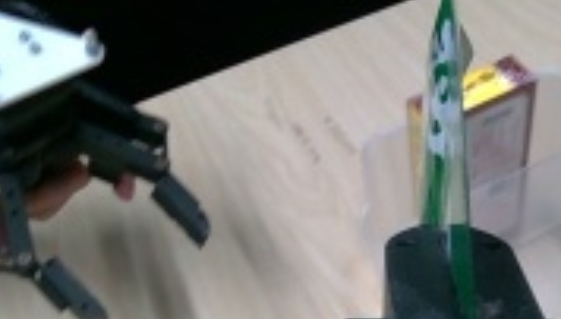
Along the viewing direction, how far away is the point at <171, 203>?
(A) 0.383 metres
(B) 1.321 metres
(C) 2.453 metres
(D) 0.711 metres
A
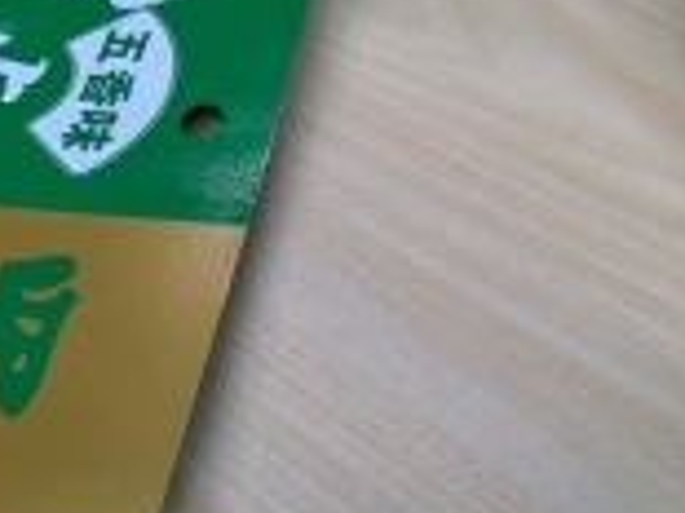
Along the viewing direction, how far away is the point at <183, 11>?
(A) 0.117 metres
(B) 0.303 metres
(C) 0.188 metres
C
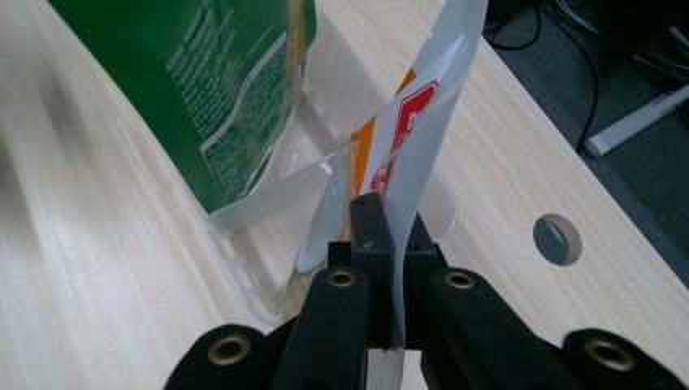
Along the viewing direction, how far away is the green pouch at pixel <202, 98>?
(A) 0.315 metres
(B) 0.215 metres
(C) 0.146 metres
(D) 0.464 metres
C
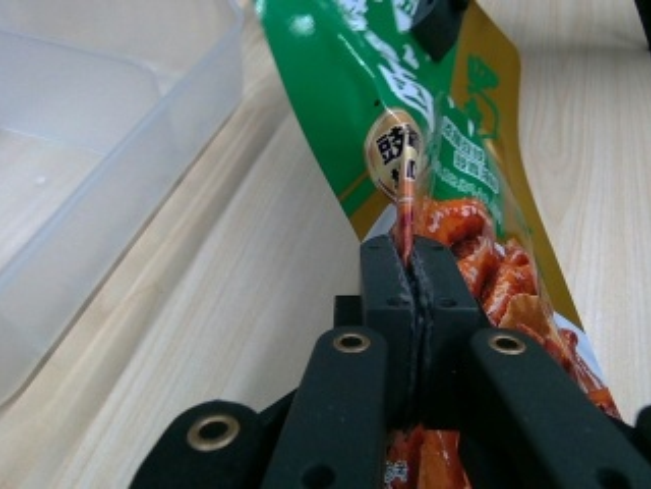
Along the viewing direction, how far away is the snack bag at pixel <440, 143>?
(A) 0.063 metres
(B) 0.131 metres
B
